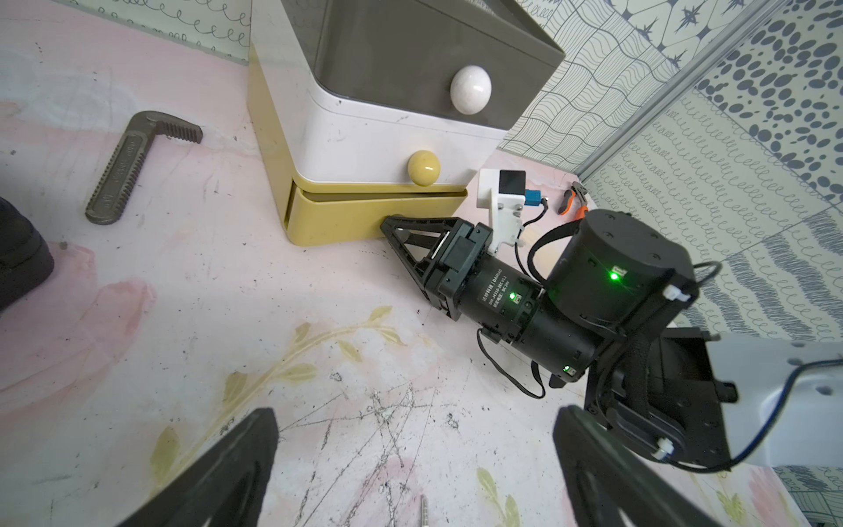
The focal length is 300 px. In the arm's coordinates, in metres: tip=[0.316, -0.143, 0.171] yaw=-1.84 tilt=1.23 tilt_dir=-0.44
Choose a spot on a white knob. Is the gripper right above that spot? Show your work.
White knob: pixel (471, 89)
Going straight down, the gripper lands at: (319, 481)
Error right in the image ≈ 0.024 m
Error up in the image ≈ 0.188 m
Image right, in the arm's axes = (cos(yaw), sin(yaw)) = (cos(-1.84), sin(-1.84)) = (-0.266, -0.964)
Image up, in the arm's axes = (-sin(yaw), cos(yaw)) = (0.964, -0.266)
Move = error right * image right + error up * image up = 0.024 * (-0.266, -0.964) + 0.188 * (0.964, -0.266) = (0.175, -0.073) m
Goal = tip + move = (0.316, -0.143) + (0.175, -0.073) = (0.491, -0.216) m
Distance to move = sqrt(0.175^2 + (-0.073)^2) = 0.190 m
Lined up (within 0.02 m)? 0.190 >= 0.02, so no
